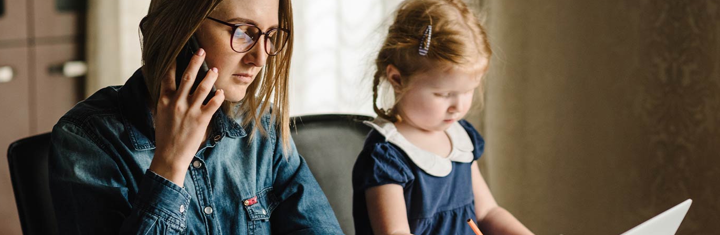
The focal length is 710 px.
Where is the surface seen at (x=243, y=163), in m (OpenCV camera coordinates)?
(-0.19, 0.07, 1.13)

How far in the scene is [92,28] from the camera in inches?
106

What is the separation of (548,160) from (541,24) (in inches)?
14.7

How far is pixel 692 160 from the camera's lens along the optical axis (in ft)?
5.37

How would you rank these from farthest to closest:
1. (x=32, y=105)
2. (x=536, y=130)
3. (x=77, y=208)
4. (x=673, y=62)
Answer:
(x=32, y=105)
(x=536, y=130)
(x=673, y=62)
(x=77, y=208)

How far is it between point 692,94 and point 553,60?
14.7 inches

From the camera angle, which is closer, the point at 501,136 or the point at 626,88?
the point at 626,88

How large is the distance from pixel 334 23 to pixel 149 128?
4.30ft

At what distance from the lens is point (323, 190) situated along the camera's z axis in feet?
4.48

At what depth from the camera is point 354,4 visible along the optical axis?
7.23ft

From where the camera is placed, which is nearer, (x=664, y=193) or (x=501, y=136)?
(x=664, y=193)

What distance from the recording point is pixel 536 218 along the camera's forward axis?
2005 mm

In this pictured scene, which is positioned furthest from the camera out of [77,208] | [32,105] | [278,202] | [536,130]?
[32,105]

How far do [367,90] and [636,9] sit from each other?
0.72 meters

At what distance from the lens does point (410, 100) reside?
1239 millimetres

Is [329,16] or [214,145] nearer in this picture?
[214,145]

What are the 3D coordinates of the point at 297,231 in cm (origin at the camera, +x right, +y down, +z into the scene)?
(-10, 18, 116)

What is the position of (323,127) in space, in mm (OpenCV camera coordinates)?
(-72, 20, 1402)

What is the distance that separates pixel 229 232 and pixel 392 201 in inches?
11.0

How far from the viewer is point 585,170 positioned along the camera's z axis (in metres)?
1.86

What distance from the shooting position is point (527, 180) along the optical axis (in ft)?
6.58

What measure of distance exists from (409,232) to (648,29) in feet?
2.78

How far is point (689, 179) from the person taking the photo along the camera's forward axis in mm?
1651
